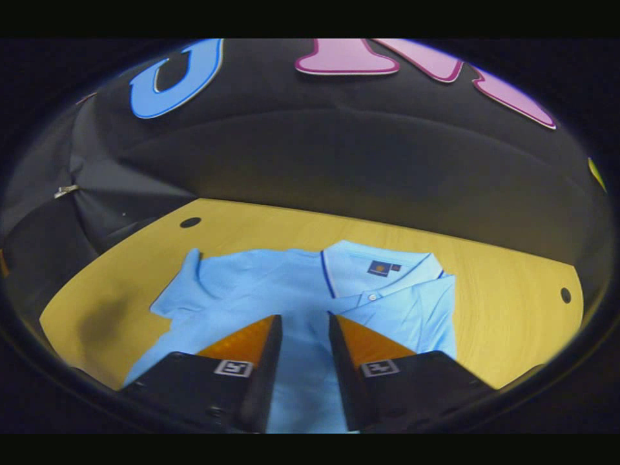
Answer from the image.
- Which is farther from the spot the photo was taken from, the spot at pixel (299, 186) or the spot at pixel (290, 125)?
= spot at pixel (299, 186)
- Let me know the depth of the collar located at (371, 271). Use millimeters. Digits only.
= 274
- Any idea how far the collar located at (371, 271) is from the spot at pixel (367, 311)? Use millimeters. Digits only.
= 71
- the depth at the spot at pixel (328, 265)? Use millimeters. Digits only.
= 280
